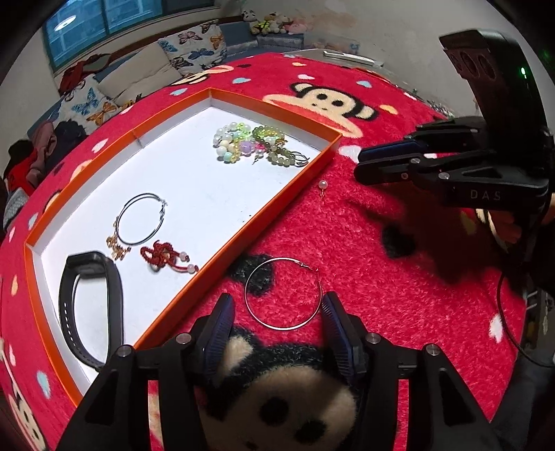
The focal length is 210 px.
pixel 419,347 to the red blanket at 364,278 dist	67 millimeters
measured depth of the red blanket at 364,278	138 millimeters
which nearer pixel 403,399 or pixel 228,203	Pixel 403,399
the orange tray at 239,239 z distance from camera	121 millimeters
